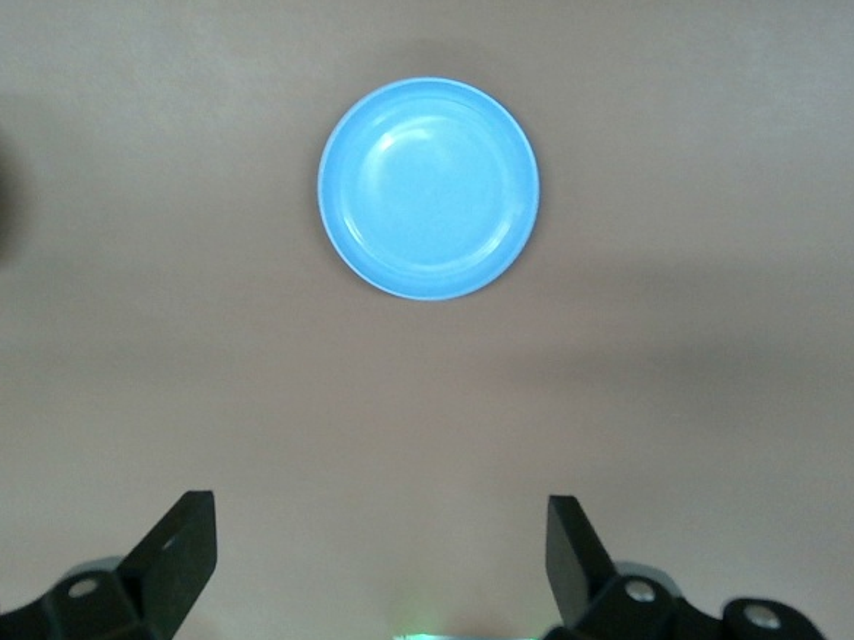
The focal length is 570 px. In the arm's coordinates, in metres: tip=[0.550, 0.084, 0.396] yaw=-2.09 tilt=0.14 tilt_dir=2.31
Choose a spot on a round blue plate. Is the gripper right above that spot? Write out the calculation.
Round blue plate: pixel (427, 169)
Going straight down, the gripper lands at: (424, 262)
Offset right in the picture: about 0.003 m
Offset up in the picture: about 0.087 m
Picture right, in the arm's axes = (cos(yaw), sin(yaw)) = (cos(-2.09), sin(-2.09)) = (-0.496, -0.868)
Picture up, in the arm's axes = (-sin(yaw), cos(yaw)) = (0.868, -0.496)
Move = offset right * picture right + offset up * picture up = 0.003 * (-0.496, -0.868) + 0.087 * (0.868, -0.496) = (0.074, -0.046) m
Goal = tip + move = (0.550, 0.084) + (0.074, -0.046) = (0.624, 0.038) m
Length of the move = sqrt(0.074^2 + (-0.046)^2) = 0.087 m
Lined up (within 0.02 m)? 0.087 >= 0.02, so no
